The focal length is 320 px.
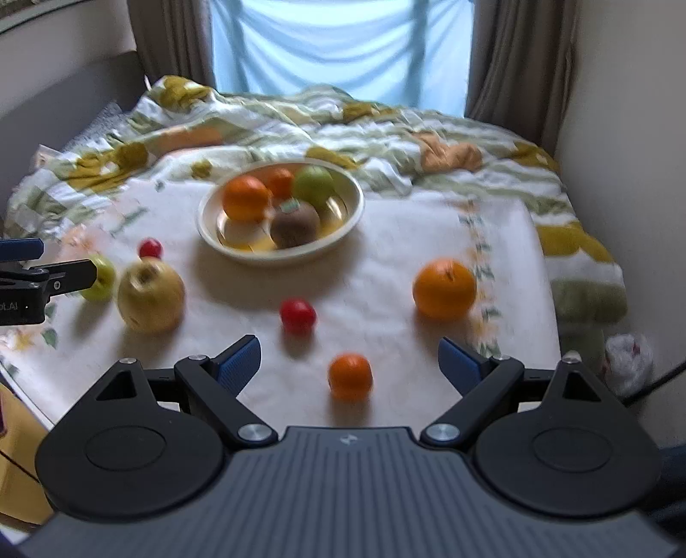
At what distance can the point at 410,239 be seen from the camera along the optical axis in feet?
1.162

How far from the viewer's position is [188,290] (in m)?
0.297

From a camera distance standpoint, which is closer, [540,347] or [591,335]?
[540,347]

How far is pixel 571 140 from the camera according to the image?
932 mm

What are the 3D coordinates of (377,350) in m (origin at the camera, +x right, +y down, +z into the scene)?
(0.025, 0.071, 0.258)

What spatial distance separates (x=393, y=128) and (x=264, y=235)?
778mm

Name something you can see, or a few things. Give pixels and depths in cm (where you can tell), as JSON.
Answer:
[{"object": "cream bowl", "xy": [206, 228], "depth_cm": 32.5}, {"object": "yellow apple", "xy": [150, 295], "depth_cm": 23.3}, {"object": "small orange", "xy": [350, 376], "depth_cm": 21.1}, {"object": "white plastic bag", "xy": [628, 359]}]

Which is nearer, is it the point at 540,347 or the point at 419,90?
the point at 540,347

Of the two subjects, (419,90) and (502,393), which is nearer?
(502,393)

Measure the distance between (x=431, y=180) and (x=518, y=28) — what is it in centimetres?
82.3

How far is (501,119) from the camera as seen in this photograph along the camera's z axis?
116.9 centimetres

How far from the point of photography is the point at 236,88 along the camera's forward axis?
1.458m

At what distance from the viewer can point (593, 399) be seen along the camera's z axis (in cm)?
6.1

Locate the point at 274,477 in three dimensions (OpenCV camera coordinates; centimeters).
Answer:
(-1.2, 3.6, 4.4)

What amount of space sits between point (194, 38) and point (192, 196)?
129.1cm

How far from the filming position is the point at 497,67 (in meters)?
1.003

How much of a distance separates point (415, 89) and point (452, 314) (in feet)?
4.571

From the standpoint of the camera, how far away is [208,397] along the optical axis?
69mm
